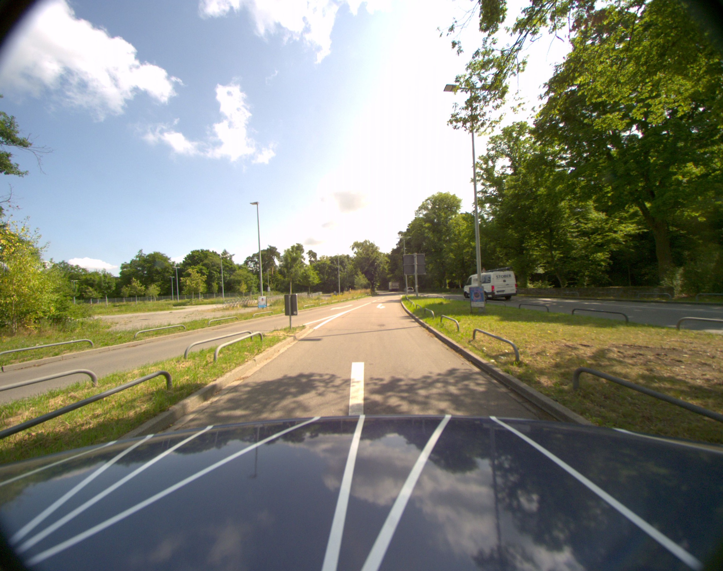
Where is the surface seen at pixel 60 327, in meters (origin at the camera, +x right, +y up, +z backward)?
(-13.98, -1.81, -11.74)

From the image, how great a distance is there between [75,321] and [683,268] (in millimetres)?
34329

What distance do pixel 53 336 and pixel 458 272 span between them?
53.6 metres

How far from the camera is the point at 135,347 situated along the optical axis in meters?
8.62

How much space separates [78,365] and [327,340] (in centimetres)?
662

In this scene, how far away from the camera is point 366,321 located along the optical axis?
40.7 feet

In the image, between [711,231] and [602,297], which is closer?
[602,297]

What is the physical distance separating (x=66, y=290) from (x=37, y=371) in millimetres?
10947

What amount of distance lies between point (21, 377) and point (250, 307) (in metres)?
19.9

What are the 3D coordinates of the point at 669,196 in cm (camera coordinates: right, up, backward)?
(1769, 529, -1466)

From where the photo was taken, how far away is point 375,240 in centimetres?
6523

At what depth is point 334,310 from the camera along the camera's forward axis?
63.5 ft

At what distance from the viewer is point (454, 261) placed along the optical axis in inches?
1925

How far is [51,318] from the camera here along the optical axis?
11224mm

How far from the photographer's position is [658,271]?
1734cm

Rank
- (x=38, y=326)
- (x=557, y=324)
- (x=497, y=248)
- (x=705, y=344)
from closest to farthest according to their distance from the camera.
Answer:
(x=705, y=344)
(x=557, y=324)
(x=38, y=326)
(x=497, y=248)

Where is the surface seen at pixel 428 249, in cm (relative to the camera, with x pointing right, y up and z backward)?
(1598, 955, -6222)

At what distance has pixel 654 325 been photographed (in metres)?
8.37

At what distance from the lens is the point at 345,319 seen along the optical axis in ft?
44.0

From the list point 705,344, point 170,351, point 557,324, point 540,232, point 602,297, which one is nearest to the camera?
point 705,344

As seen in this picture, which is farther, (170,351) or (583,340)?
(170,351)

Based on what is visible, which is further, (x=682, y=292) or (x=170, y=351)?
(x=682, y=292)

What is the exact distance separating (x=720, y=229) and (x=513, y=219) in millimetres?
22472
